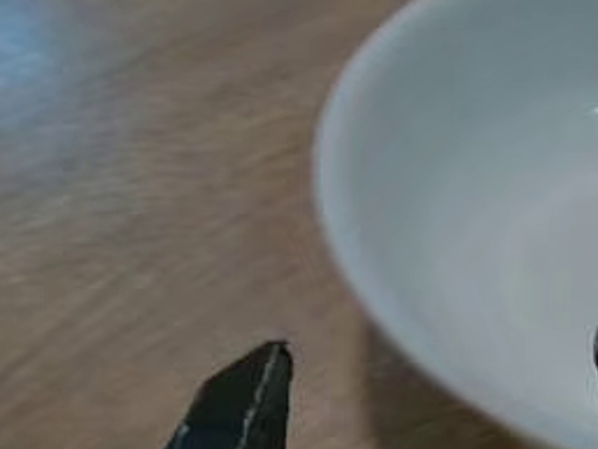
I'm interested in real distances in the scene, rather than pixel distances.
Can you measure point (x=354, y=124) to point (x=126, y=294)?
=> 6.8 cm
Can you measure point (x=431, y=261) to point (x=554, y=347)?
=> 3.0 cm
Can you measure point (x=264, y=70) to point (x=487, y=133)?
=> 8.3 cm
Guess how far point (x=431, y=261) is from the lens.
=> 19.1 cm
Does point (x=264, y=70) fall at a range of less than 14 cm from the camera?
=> no
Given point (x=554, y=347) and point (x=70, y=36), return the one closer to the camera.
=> point (x=554, y=347)
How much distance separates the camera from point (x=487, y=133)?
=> 21.3 cm
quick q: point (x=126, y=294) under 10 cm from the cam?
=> no
